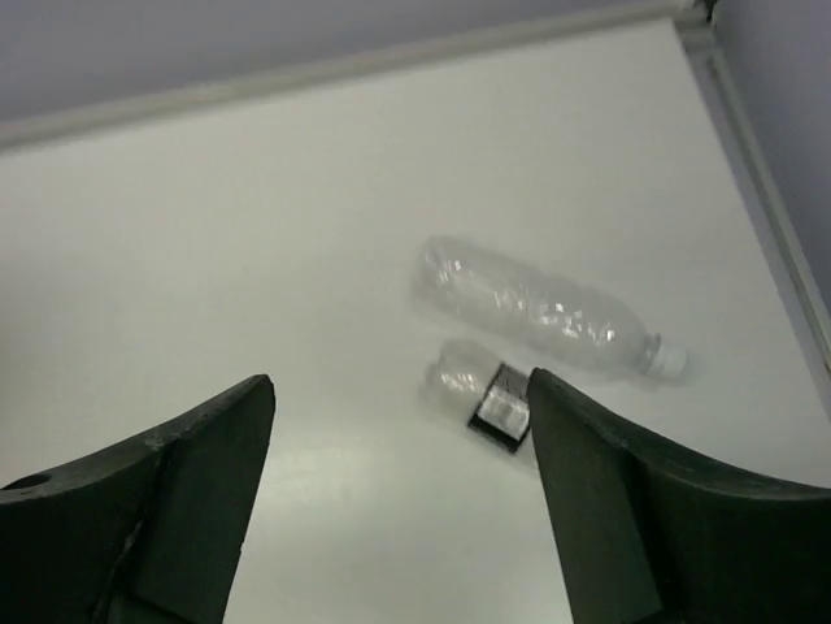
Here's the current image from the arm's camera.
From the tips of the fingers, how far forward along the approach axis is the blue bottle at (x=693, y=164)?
I can't tell, because I don't see any blue bottle.
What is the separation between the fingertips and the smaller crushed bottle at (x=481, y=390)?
From the fingertips, the distance to the smaller crushed bottle at (x=481, y=390) comes to 21.8 cm.
